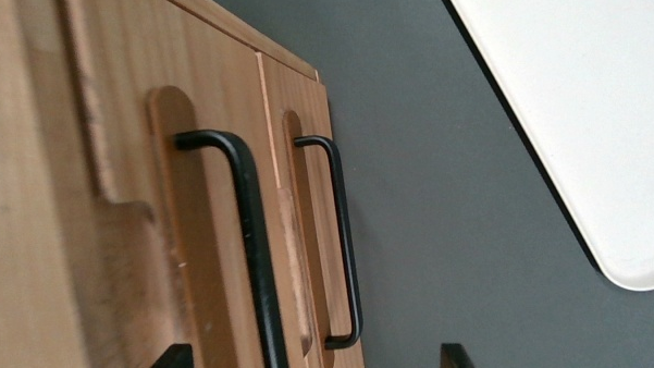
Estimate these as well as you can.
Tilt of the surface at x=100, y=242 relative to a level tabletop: 89 deg
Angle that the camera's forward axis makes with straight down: 17 deg
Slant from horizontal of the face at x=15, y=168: 4 deg
